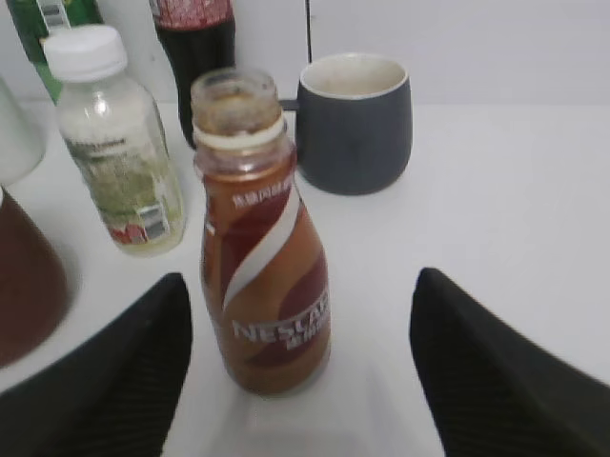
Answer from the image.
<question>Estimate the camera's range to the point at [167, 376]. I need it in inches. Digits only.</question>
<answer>4</answer>
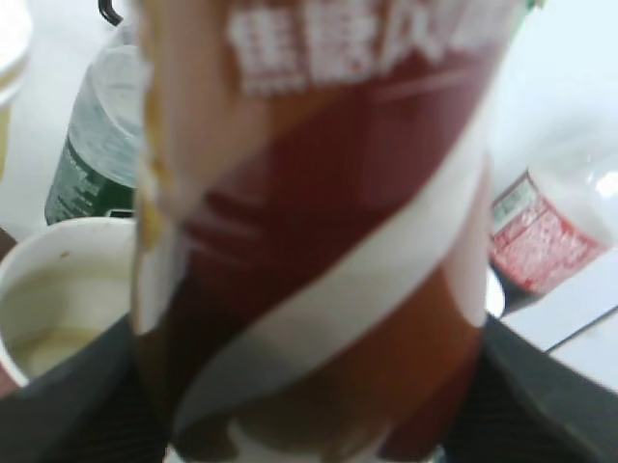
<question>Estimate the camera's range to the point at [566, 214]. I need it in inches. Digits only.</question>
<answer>10</answer>
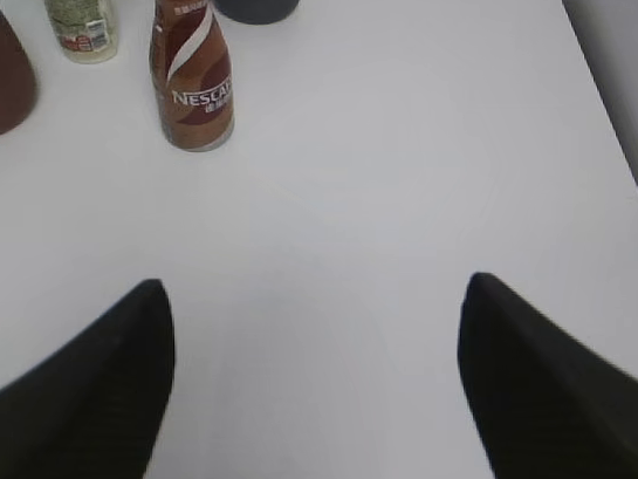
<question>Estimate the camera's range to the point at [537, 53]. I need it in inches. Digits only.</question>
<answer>21</answer>
